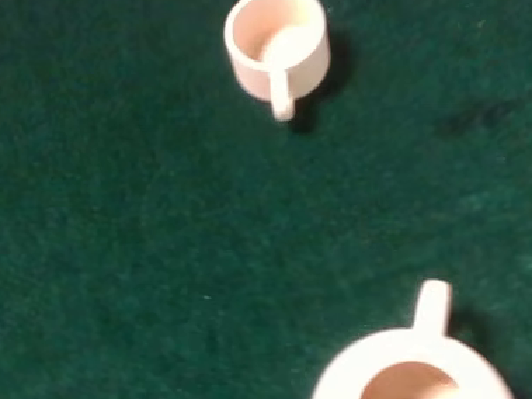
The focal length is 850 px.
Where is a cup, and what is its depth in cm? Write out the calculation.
Pixel: (274, 31)
Endpoints: (236, 3), (321, 81)
Apparent size = √((321 - 236)² + (81 - 3)²) = 115 px
Actual size ≈ 5.9 cm
Distance from the camera = focal length · actual size / apparent size = 850 · 5.9 / 115 = 43.6 cm
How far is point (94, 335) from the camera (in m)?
0.428
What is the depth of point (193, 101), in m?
0.470
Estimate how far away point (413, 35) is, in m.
0.458
